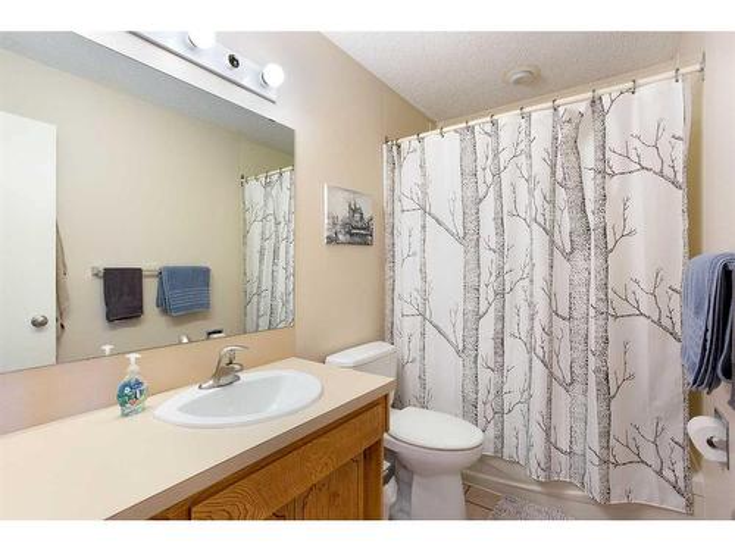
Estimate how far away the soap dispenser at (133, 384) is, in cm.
83.8
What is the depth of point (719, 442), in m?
1.000
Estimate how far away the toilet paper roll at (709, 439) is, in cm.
100.2
